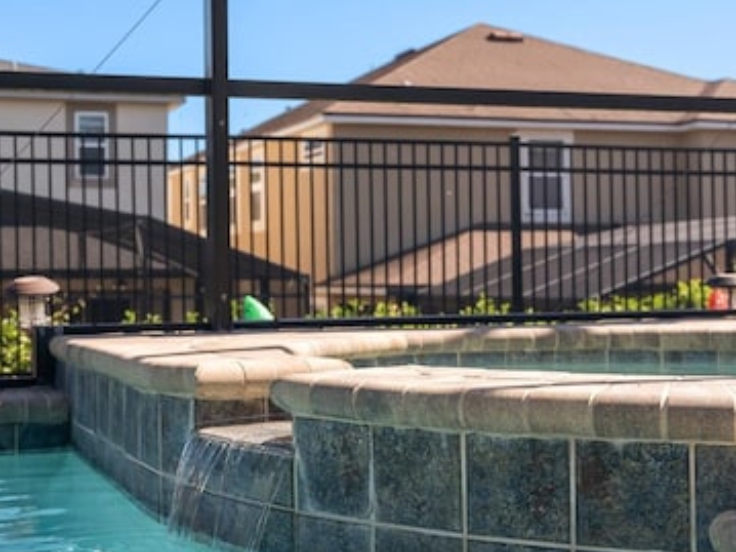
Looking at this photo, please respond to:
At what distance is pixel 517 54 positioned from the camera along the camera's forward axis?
22.5 meters

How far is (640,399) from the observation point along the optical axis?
3.04 metres

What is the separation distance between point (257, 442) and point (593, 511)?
4.25ft

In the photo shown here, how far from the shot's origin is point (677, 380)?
3.53 meters

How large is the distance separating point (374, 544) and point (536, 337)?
3622mm

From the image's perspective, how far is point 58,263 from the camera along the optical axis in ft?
49.8

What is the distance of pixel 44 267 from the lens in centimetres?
1482

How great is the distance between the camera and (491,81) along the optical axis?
20.5m

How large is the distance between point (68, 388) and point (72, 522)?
216 cm

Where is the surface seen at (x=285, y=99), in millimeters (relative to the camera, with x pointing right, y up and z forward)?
(-538, 1157, 7593)

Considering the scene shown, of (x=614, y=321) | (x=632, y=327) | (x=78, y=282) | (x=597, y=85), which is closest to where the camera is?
(x=632, y=327)

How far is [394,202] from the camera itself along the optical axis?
794 inches

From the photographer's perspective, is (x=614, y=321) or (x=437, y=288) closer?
(x=614, y=321)

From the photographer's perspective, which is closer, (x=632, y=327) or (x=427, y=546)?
(x=427, y=546)

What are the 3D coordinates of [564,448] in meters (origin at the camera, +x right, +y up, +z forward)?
(0.52, -0.46, 3.15)

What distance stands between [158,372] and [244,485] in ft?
2.64

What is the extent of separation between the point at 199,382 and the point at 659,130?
17944 millimetres

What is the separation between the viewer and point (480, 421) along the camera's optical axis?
127 inches

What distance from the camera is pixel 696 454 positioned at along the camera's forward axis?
3020 millimetres

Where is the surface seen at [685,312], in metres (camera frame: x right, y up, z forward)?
(2.43, -0.28, 9.17)

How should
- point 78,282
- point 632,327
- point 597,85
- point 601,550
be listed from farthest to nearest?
point 597,85 → point 78,282 → point 632,327 → point 601,550

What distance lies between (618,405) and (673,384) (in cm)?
30

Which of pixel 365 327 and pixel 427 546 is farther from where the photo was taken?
pixel 365 327
